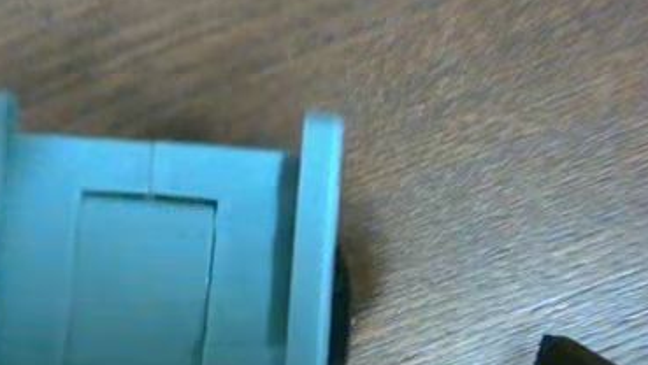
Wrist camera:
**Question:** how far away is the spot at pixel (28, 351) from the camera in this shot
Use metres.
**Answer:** 0.067 m from the camera.

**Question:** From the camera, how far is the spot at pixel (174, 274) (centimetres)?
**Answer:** Roughly 7.0 cm.

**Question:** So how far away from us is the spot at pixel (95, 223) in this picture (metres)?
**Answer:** Roughly 0.069 m.

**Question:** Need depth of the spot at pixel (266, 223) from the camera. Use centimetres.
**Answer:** 7.2 cm.

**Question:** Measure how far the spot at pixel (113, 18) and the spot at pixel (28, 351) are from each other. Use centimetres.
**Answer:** It comes to 9.2 cm.

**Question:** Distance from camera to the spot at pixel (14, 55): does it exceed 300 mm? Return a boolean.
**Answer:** false

